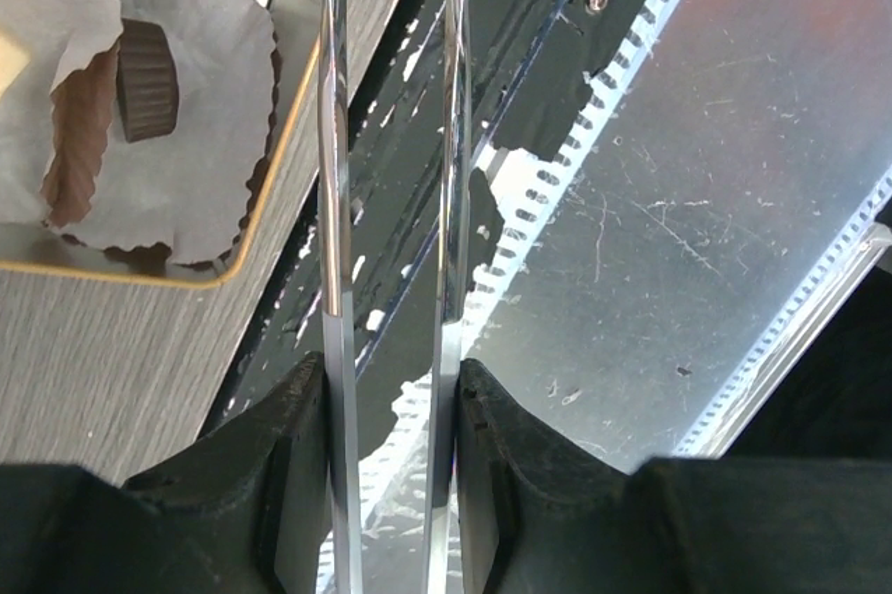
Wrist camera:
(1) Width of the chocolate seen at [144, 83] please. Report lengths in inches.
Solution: 0.7 in
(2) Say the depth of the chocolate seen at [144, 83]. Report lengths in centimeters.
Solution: 17.3 cm
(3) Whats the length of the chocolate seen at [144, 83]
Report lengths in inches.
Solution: 1.3 in
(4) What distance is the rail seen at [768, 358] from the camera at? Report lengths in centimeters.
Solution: 57.4 cm
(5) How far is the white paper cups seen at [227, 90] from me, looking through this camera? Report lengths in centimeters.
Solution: 19.4 cm
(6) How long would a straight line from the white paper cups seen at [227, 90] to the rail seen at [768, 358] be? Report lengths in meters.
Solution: 0.574 m
